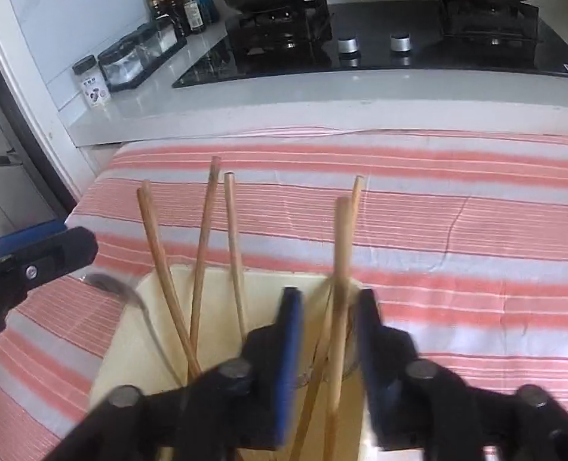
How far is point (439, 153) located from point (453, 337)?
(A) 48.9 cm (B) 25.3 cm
B

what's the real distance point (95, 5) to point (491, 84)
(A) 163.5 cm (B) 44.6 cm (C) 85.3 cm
C

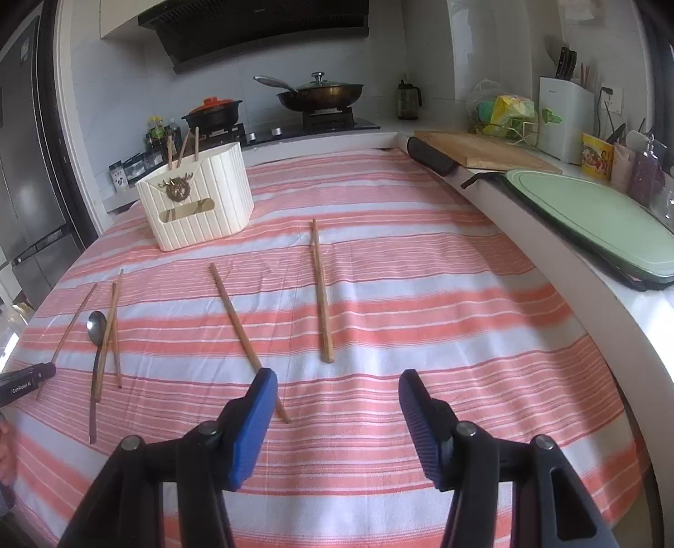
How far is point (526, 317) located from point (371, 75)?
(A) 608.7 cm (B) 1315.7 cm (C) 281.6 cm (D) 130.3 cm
D

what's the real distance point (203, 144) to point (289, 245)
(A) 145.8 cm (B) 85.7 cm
B

